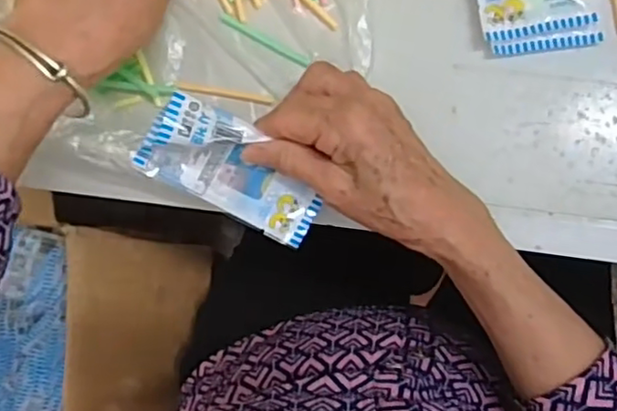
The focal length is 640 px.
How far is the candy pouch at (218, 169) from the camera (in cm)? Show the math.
Edges: (151, 125), (321, 210)
Physical span ≈ 10.6 cm
Apparent span = sqrt((321 - 151)^2 + (210 - 125)^2) = 190 px
Depth = focal length * physical span / apparent span = 640 * 10.6 / 190 = 35.7 cm
